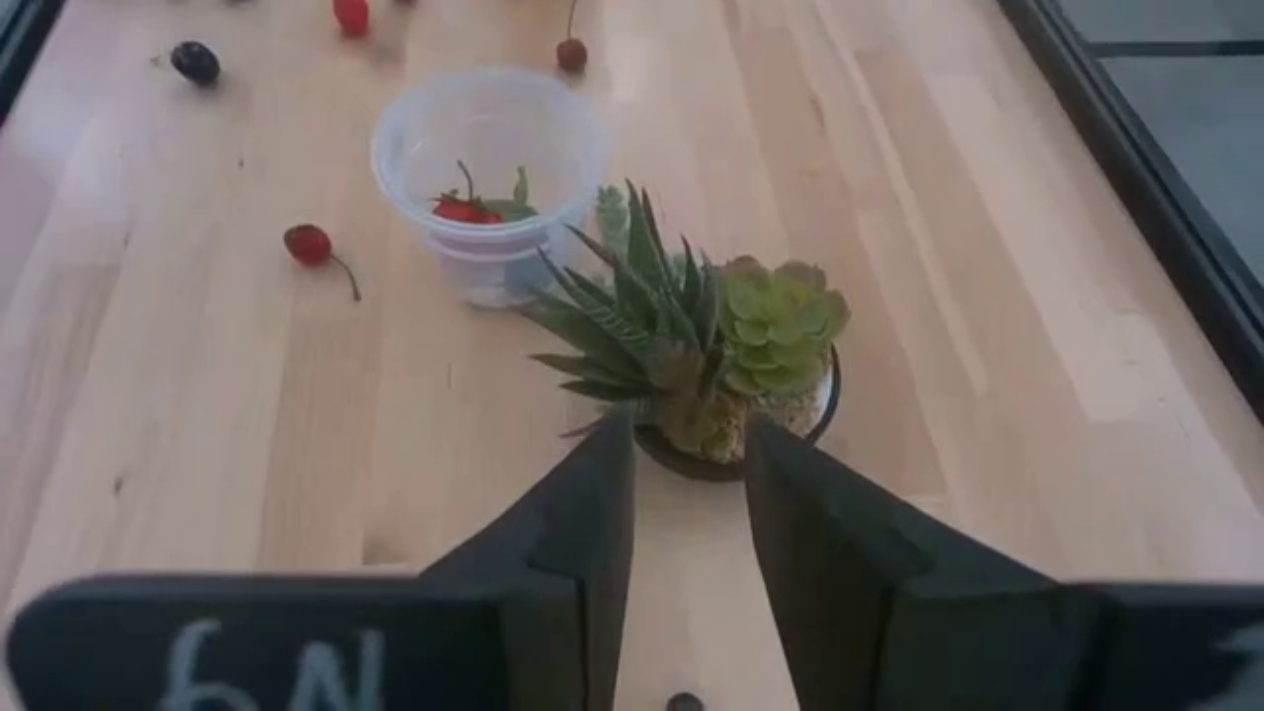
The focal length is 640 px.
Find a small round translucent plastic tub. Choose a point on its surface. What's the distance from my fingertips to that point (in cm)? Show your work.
Where the fingertips would meet: pixel (692, 464), depth ~ 10.9 cm
Small round translucent plastic tub: pixel (498, 117), depth ~ 34.2 cm
Ahead = object depth - fingertip depth = 34.2 - 10.9 = 23.3 cm
Right of the fingertips ~ -8.1 cm
Down from the fingertips ~ -14.7 cm
Total distance = sqrt(ahead**2 + right**2 + down**2) = sqrt(23.3**2 + (-8.1)**2 + (-14.7)**2) = 28.7 cm
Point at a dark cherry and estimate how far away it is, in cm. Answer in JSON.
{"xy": [194, 62], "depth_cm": 39.6}
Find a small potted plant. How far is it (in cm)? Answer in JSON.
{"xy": [700, 336], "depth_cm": 24.3}
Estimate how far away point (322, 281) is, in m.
0.347
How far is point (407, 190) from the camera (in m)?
0.318
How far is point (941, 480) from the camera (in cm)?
32.1
